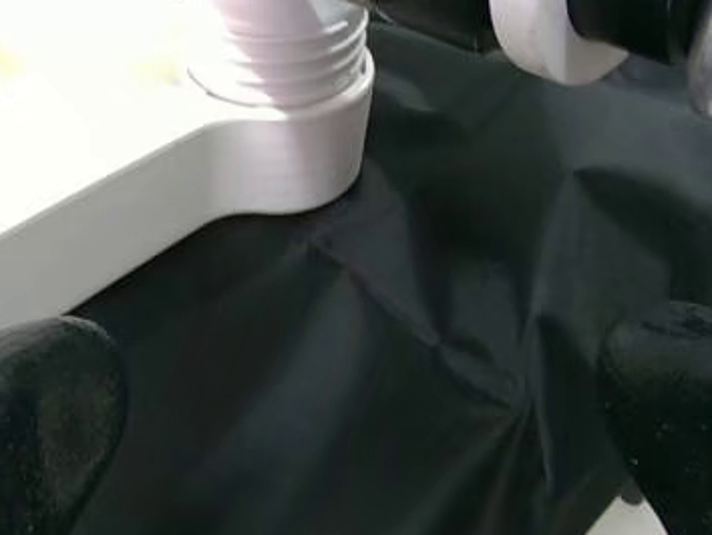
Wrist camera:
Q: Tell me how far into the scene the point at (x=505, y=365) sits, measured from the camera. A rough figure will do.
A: 204 millimetres.
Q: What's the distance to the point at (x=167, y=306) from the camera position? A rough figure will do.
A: 190 millimetres.
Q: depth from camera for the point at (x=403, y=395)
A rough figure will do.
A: 182 millimetres.
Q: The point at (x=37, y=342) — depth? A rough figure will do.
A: 84 millimetres.
